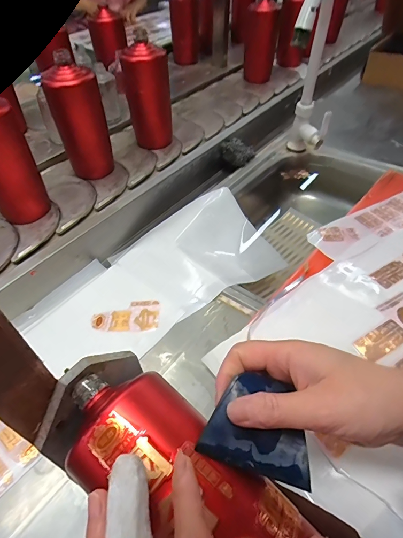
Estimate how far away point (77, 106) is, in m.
0.537
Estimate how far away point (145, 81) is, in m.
0.606
